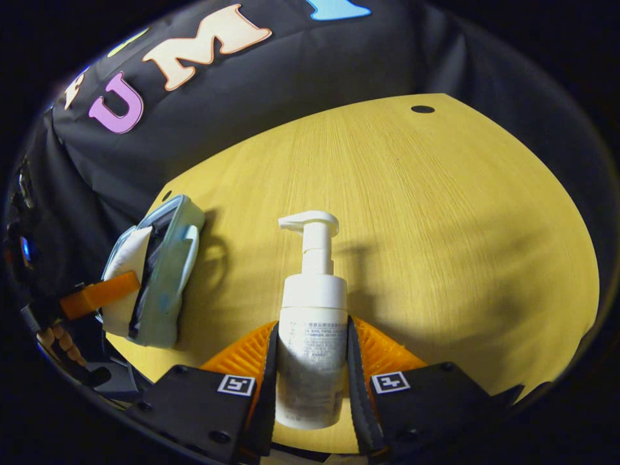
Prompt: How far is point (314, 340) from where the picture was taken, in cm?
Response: It's about 10.5 cm away.

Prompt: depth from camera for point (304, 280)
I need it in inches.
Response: Looks like 5.0 in.

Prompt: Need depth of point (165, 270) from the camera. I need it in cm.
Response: Maybe 25.5 cm.

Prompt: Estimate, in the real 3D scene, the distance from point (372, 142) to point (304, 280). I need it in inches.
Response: Estimated: 12.0 in.

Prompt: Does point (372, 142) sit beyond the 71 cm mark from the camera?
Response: no

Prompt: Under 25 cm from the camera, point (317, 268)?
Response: yes

